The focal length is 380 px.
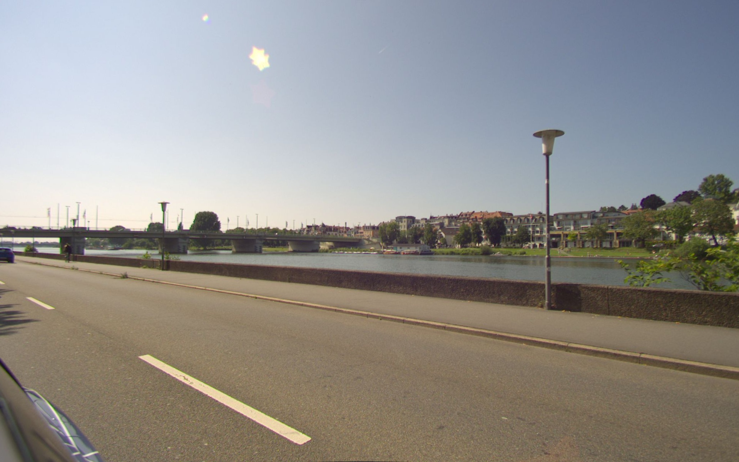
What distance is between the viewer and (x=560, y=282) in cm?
884

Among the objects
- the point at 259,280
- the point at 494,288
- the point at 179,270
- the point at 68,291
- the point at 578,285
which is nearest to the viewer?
the point at 578,285

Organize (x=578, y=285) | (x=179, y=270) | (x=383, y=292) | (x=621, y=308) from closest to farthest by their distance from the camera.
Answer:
(x=621, y=308) → (x=578, y=285) → (x=383, y=292) → (x=179, y=270)

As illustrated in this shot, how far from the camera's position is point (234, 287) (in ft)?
47.0

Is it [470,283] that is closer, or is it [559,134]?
[559,134]

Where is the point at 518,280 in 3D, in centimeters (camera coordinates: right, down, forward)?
(376, 121, 934)

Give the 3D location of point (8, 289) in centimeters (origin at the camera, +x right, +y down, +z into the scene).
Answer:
(-1224, 200, 1324)

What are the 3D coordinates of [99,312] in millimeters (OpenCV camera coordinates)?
(-5823, 1768, 8449)

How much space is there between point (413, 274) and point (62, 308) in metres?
8.89

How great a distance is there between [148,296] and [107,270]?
55.7ft

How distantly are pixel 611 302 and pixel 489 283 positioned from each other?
2.60 m

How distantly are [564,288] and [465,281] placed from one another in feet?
7.74

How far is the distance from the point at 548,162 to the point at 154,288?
13928 mm

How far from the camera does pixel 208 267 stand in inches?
759

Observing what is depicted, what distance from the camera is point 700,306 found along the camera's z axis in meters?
6.98

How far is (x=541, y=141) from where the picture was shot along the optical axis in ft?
28.4

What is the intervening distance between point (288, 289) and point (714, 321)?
35.4ft

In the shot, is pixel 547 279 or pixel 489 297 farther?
pixel 489 297

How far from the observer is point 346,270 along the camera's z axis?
44.2 ft

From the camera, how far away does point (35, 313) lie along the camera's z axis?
320 inches

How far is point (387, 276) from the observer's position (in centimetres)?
1167

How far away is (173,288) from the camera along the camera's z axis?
47.7 ft

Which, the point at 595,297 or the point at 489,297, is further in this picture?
the point at 489,297
